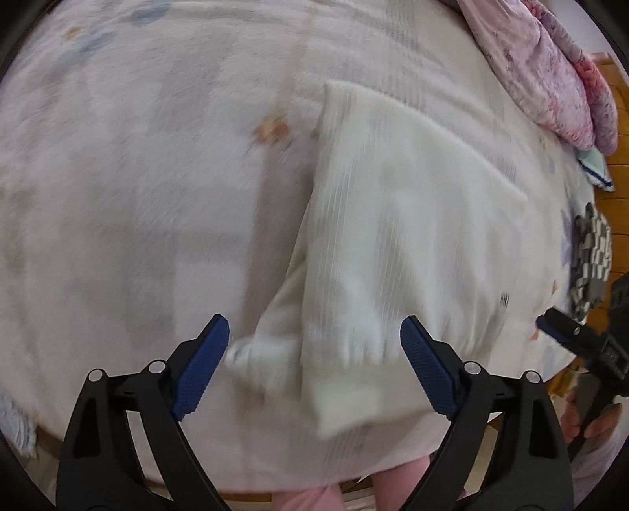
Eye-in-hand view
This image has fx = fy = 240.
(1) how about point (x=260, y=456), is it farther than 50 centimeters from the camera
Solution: no
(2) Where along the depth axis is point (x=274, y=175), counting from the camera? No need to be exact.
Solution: Approximately 23 centimeters.
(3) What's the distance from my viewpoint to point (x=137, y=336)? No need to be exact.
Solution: I'd say 20 centimeters.
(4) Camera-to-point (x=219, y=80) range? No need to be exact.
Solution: Approximately 20 centimeters.
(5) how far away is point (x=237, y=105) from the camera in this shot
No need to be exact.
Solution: The depth is 21 centimeters.
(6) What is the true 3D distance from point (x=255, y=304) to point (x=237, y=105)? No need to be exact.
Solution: That's roughly 21 centimeters.
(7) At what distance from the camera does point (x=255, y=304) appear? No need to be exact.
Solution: I'd say 23 centimeters.
